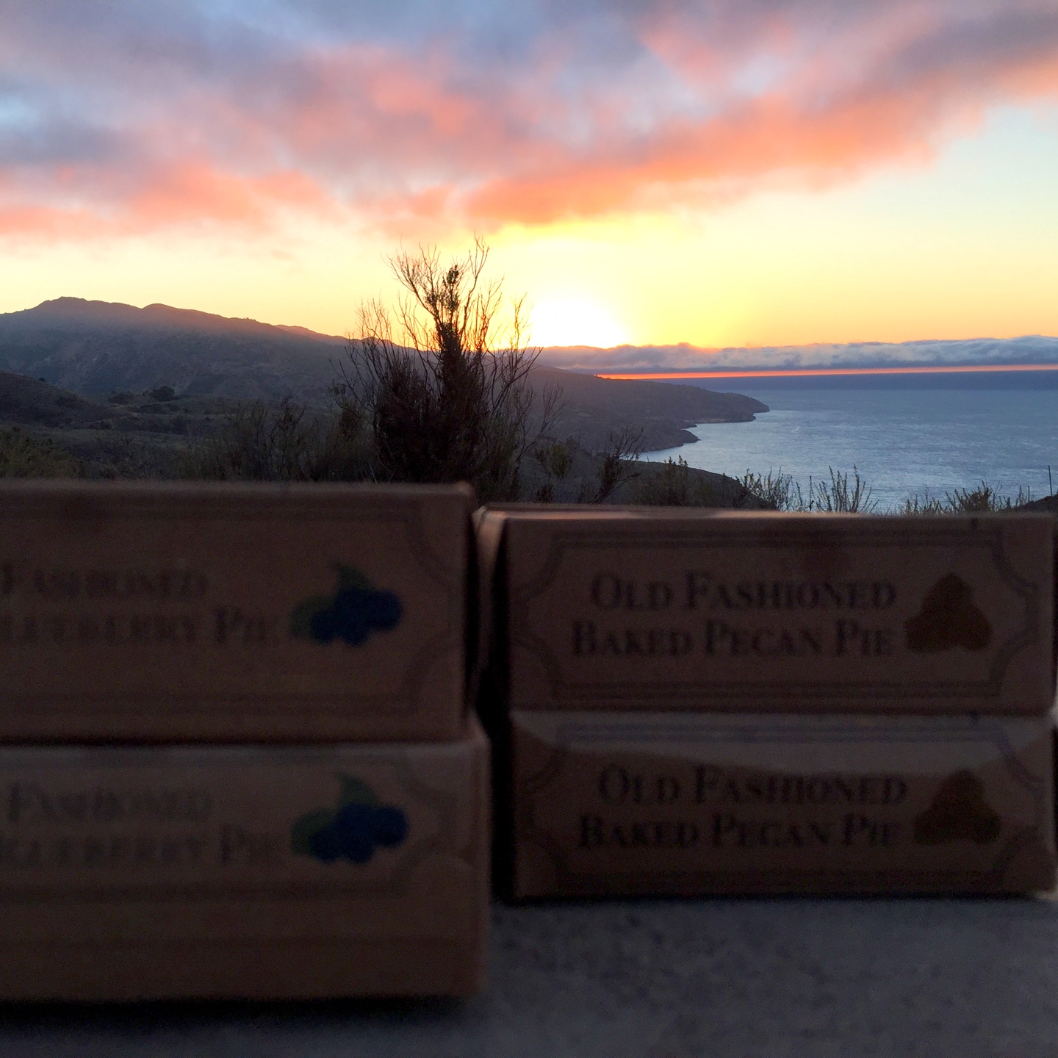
1. Distance from camera: which is greater, the point at (863, 787) or the point at (139, 827)?
The point at (863, 787).
2. please estimate depth for the stacked pie box near (773, 702)
260 mm.
3. Find the distance between the stacked pie box near (773, 702) and the point at (935, 871).
53 mm.
4. the depth at the point at (935, 871)?
266 mm.
